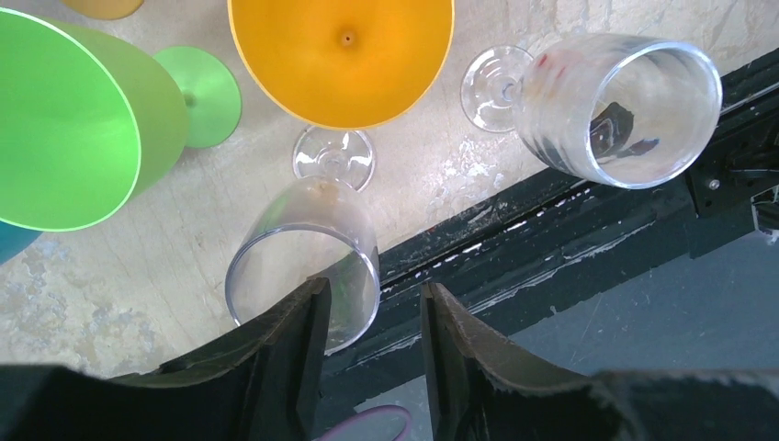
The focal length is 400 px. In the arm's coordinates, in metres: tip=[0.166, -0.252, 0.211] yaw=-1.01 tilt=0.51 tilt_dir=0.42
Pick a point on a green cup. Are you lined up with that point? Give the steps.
Green cup: at (95, 110)
Going straight down, the gripper lands at: (364, 174)
Error right in the image ≈ -0.152 m
Error up in the image ≈ 0.057 m
Image right, in the arm's axes = (cos(yaw), sin(yaw)) = (cos(-1.01), sin(-1.01)) = (0.532, -0.847)
Image up, in the arm's axes = (-sin(yaw), cos(yaw)) = (0.847, 0.532)
Move = error right × image right + error up × image up = -0.152 × (0.532, -0.847) + 0.057 × (0.847, 0.532) = (-0.033, 0.159) m
New position = tip + move = (0.166, -0.252) + (-0.033, 0.159) = (0.133, -0.093) m
Distance to move = √((-0.033)² + 0.159²) = 0.162 m
Lined up (within 0.02 m)? 0.162 ≥ 0.02, so no
